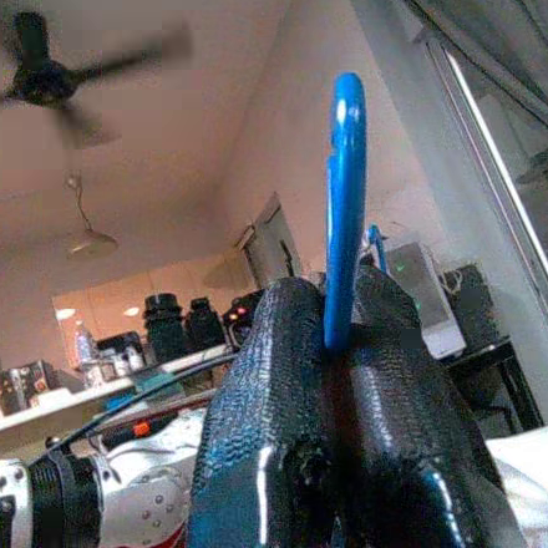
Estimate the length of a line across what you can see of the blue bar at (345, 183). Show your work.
True size ≈ 3.7 cm
Edges: (343, 347), (348, 73)
Size in pixels = √((348 − 343)² + (347 − 73)²) = 274 px
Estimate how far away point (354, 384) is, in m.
0.065
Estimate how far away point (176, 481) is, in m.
0.282
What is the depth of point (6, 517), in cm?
25.8
